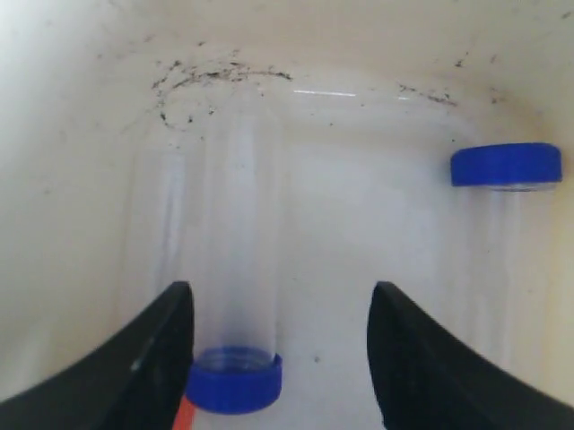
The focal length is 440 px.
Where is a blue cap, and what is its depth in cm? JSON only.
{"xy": [503, 165], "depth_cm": 15.6}
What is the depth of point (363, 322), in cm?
17.7
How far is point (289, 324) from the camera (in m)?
0.178
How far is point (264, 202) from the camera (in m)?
0.180
